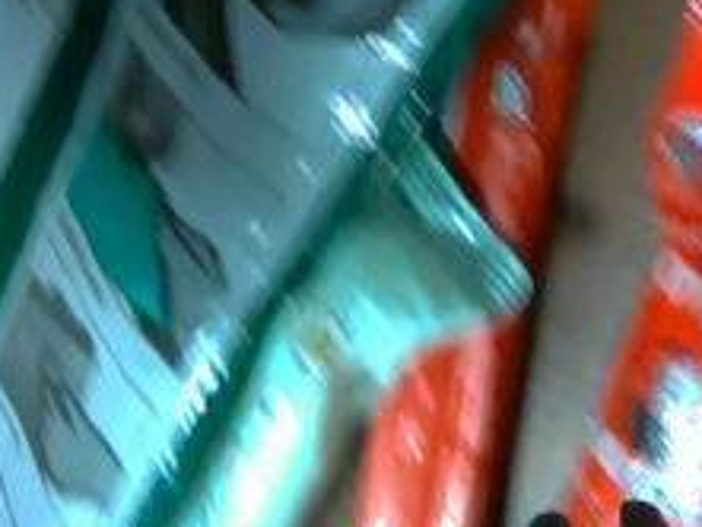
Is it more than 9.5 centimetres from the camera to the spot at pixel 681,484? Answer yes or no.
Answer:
yes
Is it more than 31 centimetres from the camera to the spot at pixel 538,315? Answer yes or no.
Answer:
no
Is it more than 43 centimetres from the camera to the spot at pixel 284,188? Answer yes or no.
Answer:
no
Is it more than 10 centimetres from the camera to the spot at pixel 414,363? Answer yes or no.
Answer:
yes
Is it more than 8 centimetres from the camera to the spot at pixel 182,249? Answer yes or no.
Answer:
yes
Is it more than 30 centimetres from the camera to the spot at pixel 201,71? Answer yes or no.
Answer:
no
